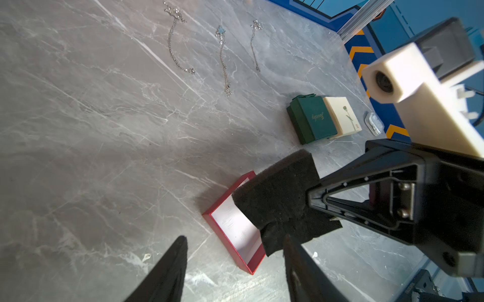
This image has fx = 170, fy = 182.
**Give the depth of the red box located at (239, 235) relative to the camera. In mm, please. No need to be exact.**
229 millimeters

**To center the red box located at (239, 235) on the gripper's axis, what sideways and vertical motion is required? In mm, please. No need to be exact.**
4 millimeters to the right, then 114 millimeters down

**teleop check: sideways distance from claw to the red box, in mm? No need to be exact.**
4 millimeters to the right

